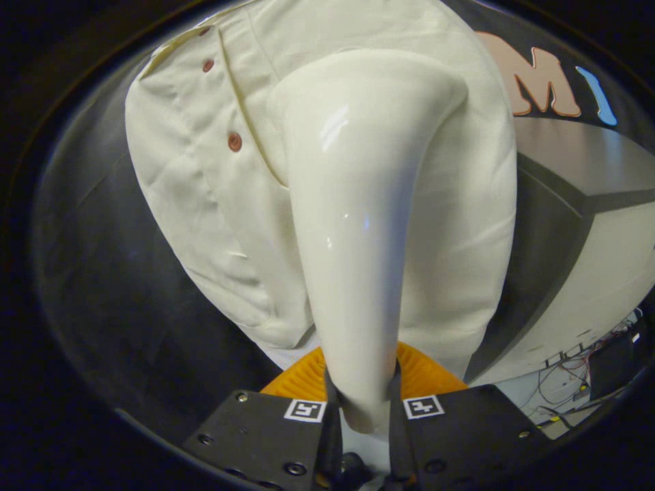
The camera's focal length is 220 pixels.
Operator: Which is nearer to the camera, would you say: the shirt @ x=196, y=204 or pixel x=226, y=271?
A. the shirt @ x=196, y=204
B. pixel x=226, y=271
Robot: A
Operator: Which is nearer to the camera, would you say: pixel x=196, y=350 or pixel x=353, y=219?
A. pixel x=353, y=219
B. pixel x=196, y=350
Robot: A
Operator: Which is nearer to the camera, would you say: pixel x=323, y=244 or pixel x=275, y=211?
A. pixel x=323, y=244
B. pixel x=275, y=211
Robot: A
